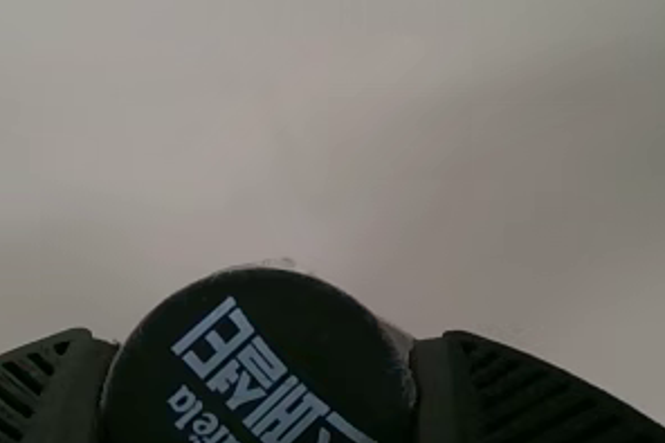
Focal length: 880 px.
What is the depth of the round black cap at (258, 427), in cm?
11.0
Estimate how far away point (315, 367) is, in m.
0.110
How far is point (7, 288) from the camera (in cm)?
29.4
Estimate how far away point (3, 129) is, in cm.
31.4
